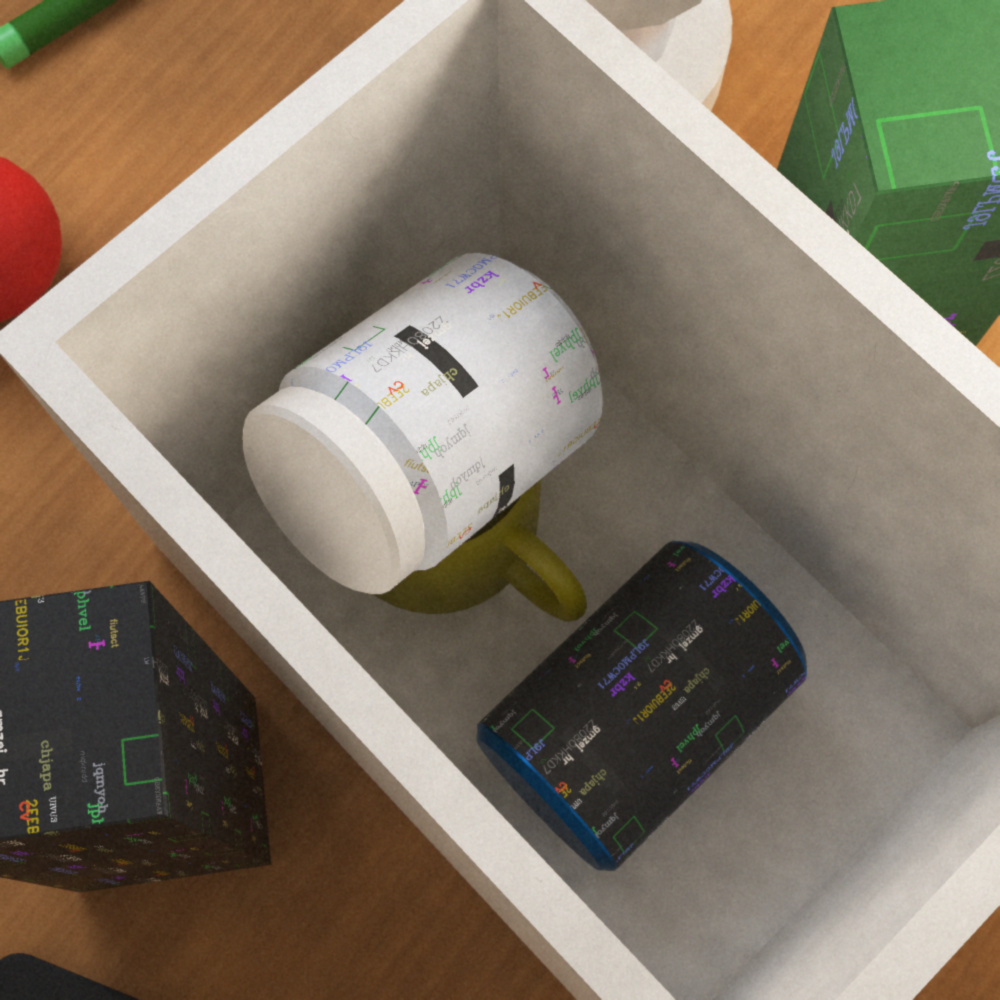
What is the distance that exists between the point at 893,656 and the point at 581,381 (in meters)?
0.21

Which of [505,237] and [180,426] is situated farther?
[505,237]

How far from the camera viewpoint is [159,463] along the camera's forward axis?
43.5 cm

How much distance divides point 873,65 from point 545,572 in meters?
0.21

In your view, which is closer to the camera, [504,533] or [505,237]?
[504,533]

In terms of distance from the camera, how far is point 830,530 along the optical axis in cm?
59.5

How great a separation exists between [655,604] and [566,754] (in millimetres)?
65

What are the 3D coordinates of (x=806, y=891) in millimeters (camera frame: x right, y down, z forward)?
(119, 152, 612)

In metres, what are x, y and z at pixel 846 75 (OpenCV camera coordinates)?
(0.110, -0.135, 0.499)

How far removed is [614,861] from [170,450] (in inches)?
8.55

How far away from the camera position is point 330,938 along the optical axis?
24.02 inches

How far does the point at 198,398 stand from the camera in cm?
54.7

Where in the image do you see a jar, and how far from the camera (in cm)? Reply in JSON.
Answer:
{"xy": [424, 421], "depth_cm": 47.9}

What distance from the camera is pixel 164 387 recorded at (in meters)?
0.52

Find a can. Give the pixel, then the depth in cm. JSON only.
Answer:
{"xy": [644, 702], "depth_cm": 55.9}

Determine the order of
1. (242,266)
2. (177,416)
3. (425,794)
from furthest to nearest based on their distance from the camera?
(177,416)
(242,266)
(425,794)

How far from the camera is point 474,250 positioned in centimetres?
64.0

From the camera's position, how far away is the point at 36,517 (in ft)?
2.16

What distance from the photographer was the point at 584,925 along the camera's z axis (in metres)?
0.40
